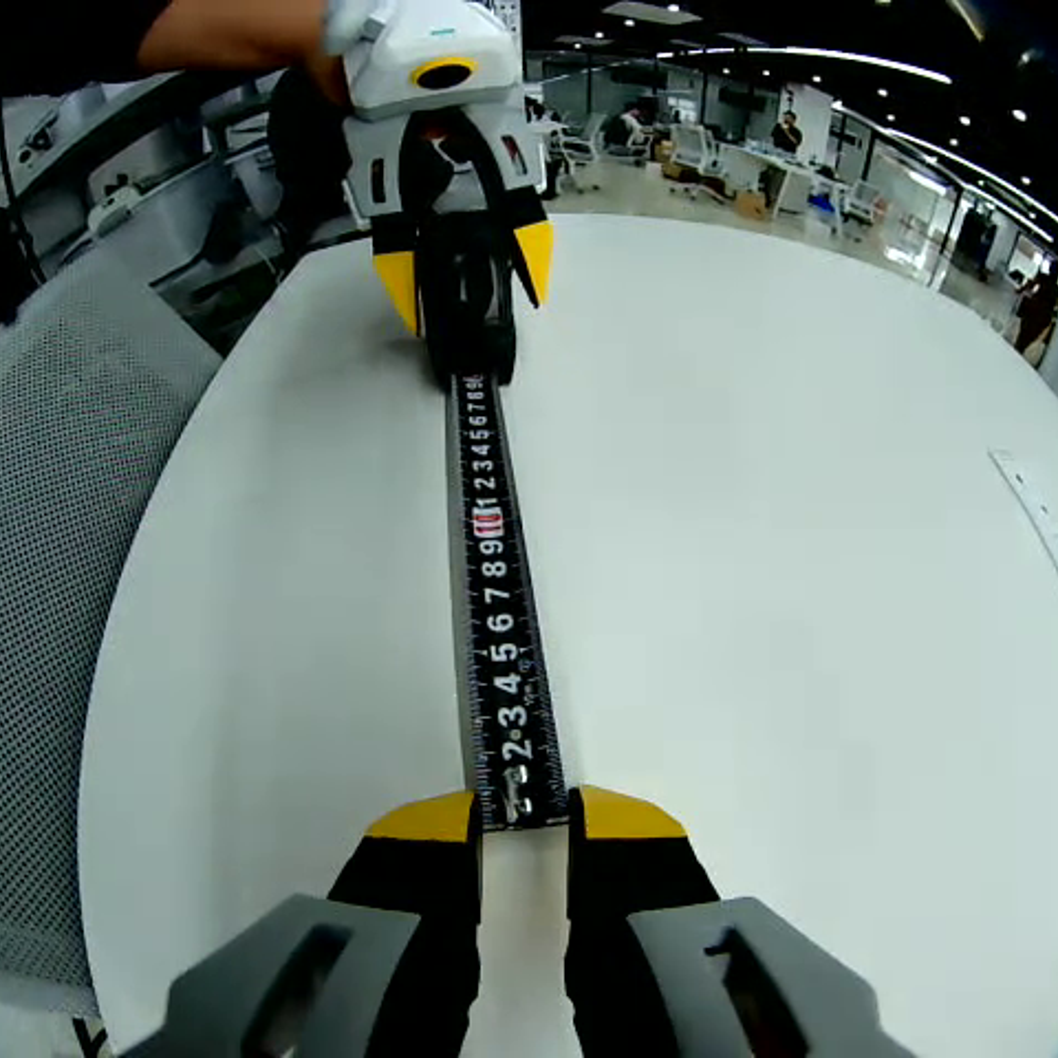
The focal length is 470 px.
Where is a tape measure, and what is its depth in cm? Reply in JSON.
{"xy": [519, 783], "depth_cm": 11.0}
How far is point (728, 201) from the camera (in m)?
2.655
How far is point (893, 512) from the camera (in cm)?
17.4
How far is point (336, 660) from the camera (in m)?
0.148
